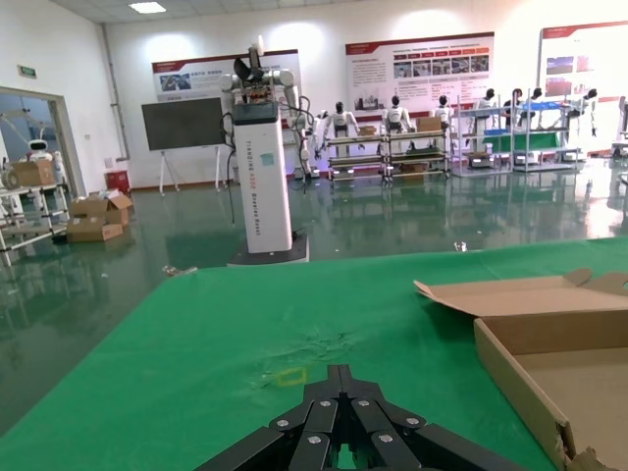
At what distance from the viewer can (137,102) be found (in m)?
6.708

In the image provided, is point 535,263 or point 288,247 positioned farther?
point 288,247

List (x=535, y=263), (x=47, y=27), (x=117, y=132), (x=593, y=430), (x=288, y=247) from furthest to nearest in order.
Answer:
(x=117, y=132) > (x=47, y=27) > (x=288, y=247) > (x=535, y=263) > (x=593, y=430)

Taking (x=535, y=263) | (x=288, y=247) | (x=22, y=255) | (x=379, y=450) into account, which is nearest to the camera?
(x=379, y=450)

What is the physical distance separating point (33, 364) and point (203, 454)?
2.375m

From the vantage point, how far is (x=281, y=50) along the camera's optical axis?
638.6 centimetres

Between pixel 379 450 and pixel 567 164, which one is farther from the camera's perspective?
pixel 567 164

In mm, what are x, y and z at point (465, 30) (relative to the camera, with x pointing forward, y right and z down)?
(6209, 2512, -3301)

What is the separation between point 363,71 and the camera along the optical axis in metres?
6.450

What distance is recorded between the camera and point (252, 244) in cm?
299.8

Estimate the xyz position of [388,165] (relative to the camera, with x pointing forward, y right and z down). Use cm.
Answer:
(587.4, 116.9, -104.0)

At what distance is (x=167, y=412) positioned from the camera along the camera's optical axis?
0.459m

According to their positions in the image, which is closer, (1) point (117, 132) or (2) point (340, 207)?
(2) point (340, 207)

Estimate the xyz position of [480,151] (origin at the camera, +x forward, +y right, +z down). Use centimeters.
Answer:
(598.2, 263.8, -128.0)

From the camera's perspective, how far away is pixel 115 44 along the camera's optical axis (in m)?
6.484

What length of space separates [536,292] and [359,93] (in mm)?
6411

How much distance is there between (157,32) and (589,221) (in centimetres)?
672.6

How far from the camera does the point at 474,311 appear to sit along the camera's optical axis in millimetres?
556

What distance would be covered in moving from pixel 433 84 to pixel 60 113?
232.82 inches

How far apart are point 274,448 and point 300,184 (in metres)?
5.885

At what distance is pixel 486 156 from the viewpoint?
5954mm

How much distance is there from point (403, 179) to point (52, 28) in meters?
5.590

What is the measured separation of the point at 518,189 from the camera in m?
4.759
